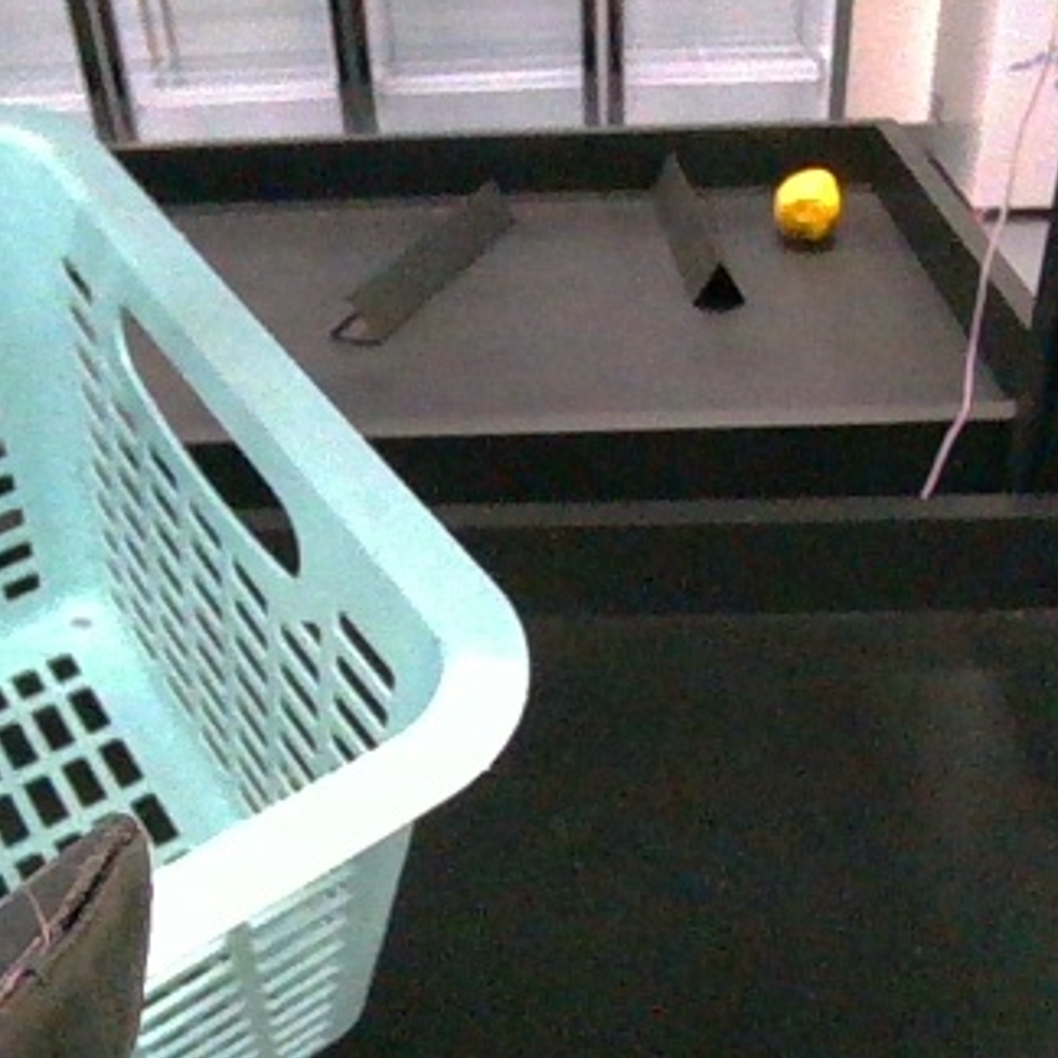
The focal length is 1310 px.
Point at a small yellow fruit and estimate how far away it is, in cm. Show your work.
Location: (804, 207)
Edges: (808, 168), (808, 249)
Apparent size = 249 - 168 = 81 px
Physical size ~ 8.2 cm
Distance from the camera = focal length * physical size / apparent size = 1310 * 8.2 / 81 = 132.6 cm
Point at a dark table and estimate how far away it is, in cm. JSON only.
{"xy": [902, 769], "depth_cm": 69.6}
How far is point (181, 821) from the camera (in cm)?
44.9
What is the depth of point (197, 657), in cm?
41.3
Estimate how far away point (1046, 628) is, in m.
0.80
